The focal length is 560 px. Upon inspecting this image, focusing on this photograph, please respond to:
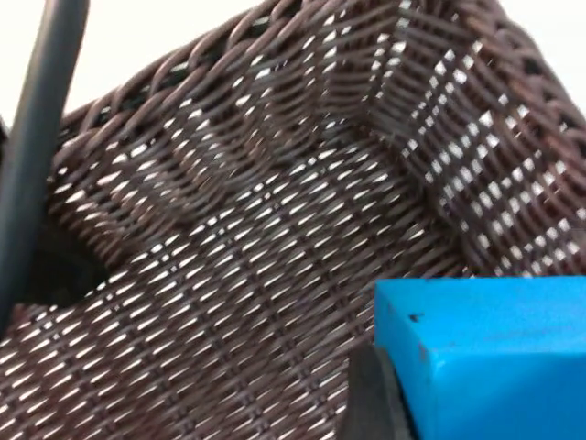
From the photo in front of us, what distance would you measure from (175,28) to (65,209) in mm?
224

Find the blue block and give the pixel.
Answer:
(494, 358)

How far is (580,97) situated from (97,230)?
0.28m

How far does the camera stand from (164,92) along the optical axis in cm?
19.1

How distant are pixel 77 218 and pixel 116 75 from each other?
7.76 inches

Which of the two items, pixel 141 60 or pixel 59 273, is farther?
pixel 141 60

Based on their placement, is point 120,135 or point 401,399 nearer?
point 401,399

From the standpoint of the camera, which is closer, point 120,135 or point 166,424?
point 120,135

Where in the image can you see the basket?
(257, 238)

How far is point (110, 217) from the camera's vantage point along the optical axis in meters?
0.23

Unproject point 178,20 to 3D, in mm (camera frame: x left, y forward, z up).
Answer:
(78, 386, 148)

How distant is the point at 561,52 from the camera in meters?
0.37

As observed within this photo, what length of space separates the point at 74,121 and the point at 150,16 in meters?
0.23

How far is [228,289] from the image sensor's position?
0.944ft

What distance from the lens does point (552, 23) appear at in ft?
1.24

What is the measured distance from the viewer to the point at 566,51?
0.37 m

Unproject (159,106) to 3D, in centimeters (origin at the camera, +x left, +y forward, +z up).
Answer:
(4.6, 19.4, 4.5)

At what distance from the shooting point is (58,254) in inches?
8.17

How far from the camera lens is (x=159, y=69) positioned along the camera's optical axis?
0.19 metres
